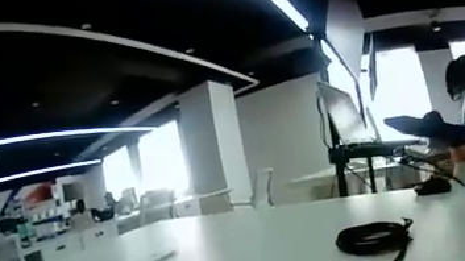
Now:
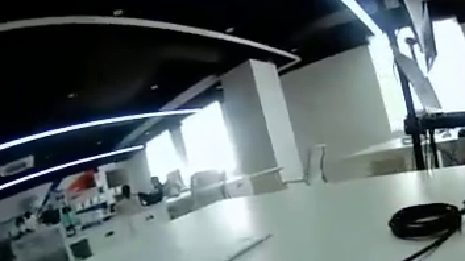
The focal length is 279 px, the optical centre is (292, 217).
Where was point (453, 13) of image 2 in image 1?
[411, 42]
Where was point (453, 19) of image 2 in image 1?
[411, 47]
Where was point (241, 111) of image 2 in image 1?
[196, 131]
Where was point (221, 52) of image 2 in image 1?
[181, 71]
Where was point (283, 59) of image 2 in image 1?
[241, 82]
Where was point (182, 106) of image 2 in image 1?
[140, 123]
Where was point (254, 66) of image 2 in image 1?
[212, 88]
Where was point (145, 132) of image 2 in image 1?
[103, 146]
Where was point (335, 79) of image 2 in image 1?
[289, 104]
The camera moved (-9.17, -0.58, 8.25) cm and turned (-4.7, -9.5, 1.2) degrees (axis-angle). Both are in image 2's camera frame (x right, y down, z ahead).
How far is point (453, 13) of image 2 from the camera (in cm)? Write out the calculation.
In image 1: (411, 42)
Lens distortion: too large to triangulate
Estimated depth ≈ 310.6 cm
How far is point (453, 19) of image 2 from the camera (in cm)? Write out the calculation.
In image 1: (411, 47)
Lens distortion: too large to triangulate
Estimated depth ≈ 322.2 cm
